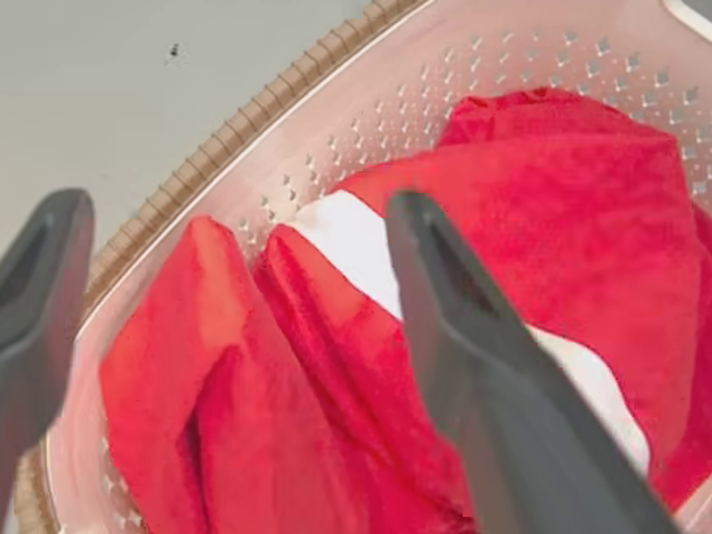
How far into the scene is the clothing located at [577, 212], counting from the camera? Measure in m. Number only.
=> 0.305
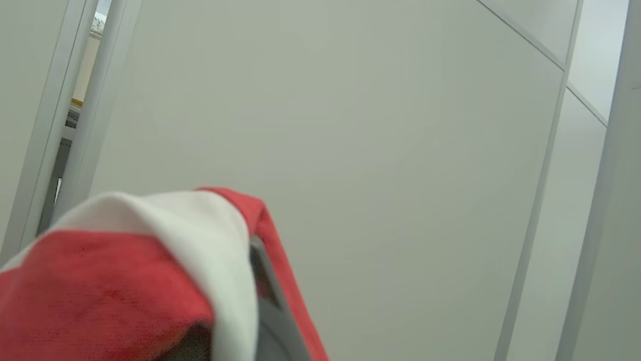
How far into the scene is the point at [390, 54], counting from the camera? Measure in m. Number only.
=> 0.731
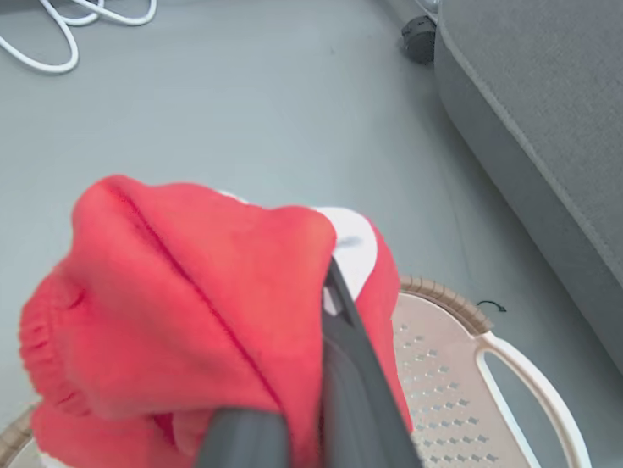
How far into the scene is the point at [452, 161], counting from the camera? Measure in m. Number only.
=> 0.532
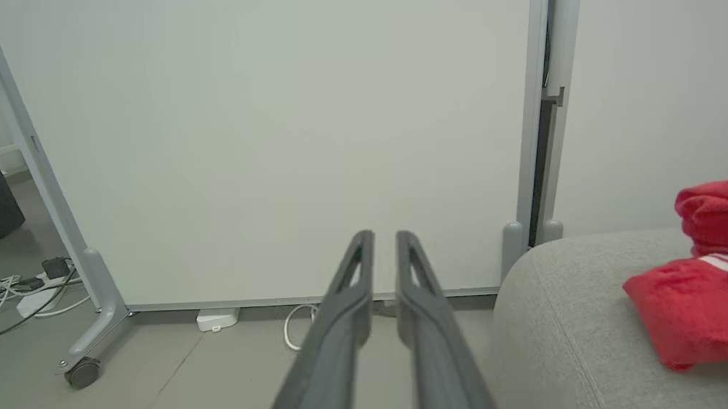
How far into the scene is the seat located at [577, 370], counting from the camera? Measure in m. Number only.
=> 0.268
